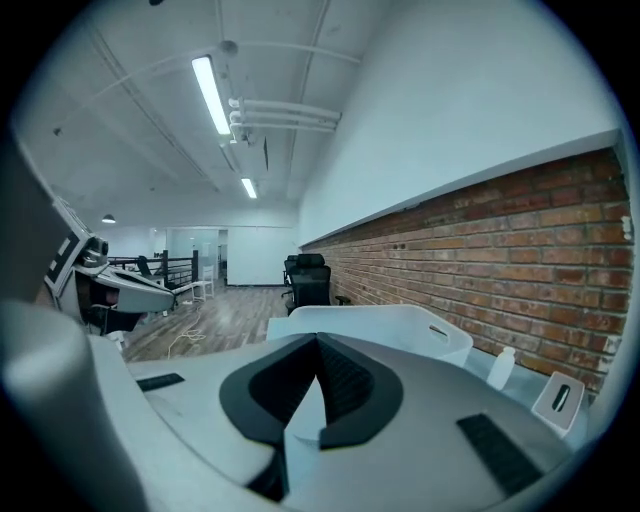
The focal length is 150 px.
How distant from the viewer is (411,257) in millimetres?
792

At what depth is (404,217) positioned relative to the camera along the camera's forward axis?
0.836 meters

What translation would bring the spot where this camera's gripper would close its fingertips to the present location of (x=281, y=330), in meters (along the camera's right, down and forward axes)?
(-0.185, 0.332, 0.607)

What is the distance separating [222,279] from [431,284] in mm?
5147

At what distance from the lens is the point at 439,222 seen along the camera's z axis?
0.609m

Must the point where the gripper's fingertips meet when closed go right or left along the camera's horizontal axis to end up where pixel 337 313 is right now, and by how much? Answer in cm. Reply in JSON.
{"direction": "right", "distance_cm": 5.7}

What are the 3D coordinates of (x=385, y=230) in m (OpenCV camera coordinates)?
(0.477, -0.180, 1.022)

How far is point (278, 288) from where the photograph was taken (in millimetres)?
4476

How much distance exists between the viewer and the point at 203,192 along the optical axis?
3.879 meters

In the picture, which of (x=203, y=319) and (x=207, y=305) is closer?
(x=203, y=319)

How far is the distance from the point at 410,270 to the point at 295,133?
2.452 meters

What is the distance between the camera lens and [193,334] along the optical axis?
60.83 inches

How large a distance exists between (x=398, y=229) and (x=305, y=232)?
269.4 cm

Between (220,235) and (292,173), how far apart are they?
2.972 metres

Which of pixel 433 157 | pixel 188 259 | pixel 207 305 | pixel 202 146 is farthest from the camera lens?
pixel 188 259

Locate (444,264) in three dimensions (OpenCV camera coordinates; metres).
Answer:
(0.588, 0.042, 0.586)

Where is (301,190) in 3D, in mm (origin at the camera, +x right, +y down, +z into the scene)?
(-499, -1850, 4063)

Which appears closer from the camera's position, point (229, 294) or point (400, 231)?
point (400, 231)

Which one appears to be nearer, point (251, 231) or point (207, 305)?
point (207, 305)

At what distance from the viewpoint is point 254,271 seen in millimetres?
4394

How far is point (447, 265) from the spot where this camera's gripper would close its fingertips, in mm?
758

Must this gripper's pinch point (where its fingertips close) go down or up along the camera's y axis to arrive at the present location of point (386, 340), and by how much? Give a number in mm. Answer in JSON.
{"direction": "down", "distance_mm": 192}

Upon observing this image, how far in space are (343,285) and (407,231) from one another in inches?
41.95

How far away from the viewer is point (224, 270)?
4.278 metres

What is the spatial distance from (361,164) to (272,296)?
138.50 inches

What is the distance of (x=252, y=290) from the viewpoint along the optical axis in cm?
410.9

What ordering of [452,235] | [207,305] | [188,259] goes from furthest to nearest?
[188,259], [207,305], [452,235]
